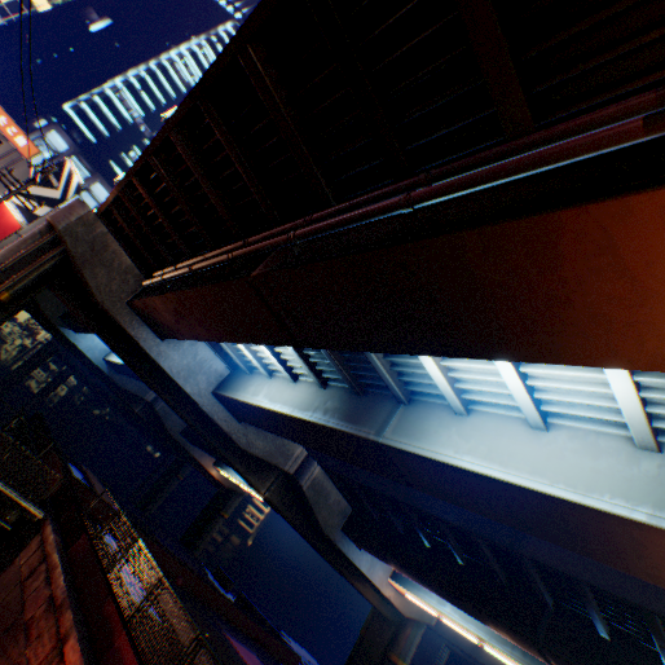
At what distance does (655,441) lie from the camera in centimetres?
707

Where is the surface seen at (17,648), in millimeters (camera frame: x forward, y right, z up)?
(11775, -8828, -8781)

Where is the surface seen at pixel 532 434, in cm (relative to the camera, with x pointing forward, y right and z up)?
(866, 395, -198)

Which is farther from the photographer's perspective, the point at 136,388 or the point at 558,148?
the point at 136,388

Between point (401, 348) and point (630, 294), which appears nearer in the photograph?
point (630, 294)

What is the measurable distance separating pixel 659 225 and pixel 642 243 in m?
0.21

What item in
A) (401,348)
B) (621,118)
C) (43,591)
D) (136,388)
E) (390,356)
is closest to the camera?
(621,118)

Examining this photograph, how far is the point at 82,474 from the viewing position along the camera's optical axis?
32.2 metres

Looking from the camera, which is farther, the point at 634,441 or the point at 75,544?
the point at 75,544

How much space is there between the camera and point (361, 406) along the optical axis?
12.2 metres

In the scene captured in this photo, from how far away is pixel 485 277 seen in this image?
4891 millimetres

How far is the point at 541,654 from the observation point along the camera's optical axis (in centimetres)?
1652

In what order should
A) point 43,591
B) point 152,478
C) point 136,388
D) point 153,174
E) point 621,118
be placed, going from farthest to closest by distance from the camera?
point 152,478 → point 136,388 → point 43,591 → point 153,174 → point 621,118

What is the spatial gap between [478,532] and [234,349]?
1161cm

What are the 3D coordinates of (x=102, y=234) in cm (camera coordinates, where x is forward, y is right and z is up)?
(1579, -919, 393)

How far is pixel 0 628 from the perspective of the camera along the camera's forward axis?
13.0 metres

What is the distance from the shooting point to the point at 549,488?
7724 mm

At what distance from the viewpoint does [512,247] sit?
4.39 meters

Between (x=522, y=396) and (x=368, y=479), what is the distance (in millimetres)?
13909

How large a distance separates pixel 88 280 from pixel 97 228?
6.89ft

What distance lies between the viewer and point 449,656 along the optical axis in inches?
1446

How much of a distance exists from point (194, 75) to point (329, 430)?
64.5m

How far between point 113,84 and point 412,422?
203ft
